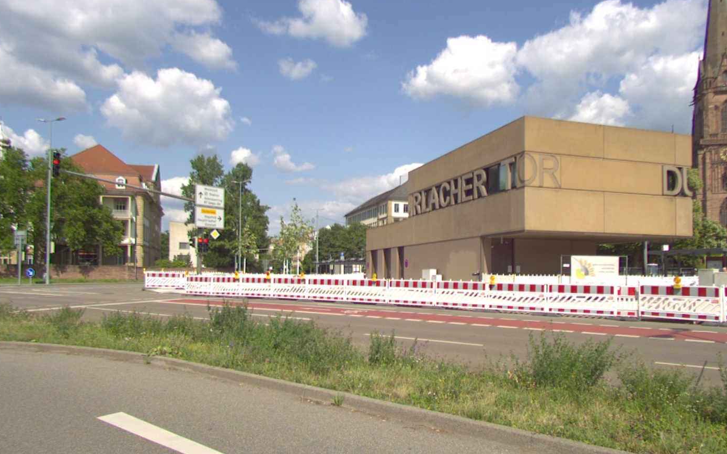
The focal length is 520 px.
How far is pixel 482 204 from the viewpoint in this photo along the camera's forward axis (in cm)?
2483

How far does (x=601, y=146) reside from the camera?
2276 cm

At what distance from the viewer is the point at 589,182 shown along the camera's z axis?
22.5 meters

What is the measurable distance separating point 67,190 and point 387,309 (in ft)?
233

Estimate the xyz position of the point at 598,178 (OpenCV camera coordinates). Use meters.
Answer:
(10.20, -2.01, 22.64)

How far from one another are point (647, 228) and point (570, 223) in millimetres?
4070

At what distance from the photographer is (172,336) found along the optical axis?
890 centimetres

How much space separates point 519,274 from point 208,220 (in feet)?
56.8

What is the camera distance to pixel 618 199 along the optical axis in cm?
2285

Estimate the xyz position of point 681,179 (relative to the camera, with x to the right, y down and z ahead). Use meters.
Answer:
(14.69, -2.11, 24.02)

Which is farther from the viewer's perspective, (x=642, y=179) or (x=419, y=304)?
(x=642, y=179)

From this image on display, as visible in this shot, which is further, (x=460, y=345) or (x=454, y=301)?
(x=454, y=301)

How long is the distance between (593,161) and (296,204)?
1818 centimetres

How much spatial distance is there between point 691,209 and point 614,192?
14.4 feet

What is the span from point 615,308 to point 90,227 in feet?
254

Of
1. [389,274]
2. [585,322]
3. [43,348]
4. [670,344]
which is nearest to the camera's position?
[43,348]

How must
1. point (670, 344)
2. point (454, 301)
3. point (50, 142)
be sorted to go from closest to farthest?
point (670, 344)
point (454, 301)
point (50, 142)

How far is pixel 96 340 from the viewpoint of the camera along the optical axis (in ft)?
32.0

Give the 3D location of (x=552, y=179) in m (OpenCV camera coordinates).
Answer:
(7.95, -1.93, 21.94)

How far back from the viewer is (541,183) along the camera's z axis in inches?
857

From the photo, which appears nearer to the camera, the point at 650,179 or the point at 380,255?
the point at 650,179

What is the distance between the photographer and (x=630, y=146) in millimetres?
23207

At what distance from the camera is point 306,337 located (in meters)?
8.08
